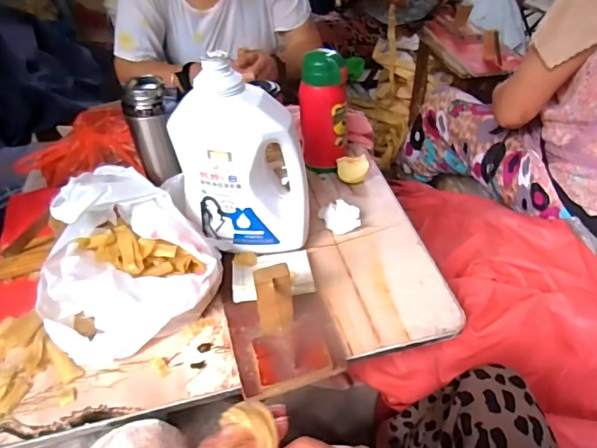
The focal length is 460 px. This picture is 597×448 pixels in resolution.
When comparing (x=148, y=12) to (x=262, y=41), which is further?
(x=262, y=41)

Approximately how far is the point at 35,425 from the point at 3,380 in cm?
7.6

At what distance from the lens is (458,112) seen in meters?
1.060

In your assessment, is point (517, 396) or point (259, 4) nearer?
point (517, 396)

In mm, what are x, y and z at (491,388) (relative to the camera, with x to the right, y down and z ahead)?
(217, 185, 504)

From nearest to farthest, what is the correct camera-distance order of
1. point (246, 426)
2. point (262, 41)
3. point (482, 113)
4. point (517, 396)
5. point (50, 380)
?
1. point (246, 426)
2. point (517, 396)
3. point (50, 380)
4. point (482, 113)
5. point (262, 41)

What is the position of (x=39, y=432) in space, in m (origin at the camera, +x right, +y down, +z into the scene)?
(-0.269, 0.218, 0.513)

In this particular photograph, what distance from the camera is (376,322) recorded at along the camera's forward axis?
1.888 ft

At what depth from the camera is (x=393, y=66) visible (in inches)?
63.29

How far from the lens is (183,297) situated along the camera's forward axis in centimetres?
53.2

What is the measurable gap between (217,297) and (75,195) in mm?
202

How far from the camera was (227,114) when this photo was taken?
524 millimetres

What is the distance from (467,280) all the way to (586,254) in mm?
221

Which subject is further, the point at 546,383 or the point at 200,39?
the point at 200,39

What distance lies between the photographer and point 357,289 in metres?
0.614

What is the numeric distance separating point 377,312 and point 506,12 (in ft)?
4.743

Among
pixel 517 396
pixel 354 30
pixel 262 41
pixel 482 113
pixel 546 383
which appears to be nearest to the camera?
pixel 517 396

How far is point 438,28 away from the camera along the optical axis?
142.4cm

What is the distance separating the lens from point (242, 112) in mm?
523

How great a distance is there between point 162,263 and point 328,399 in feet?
1.938

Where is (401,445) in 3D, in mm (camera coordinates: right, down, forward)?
(168, 358, 741)

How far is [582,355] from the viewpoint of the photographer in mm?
686

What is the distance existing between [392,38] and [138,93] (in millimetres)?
1186
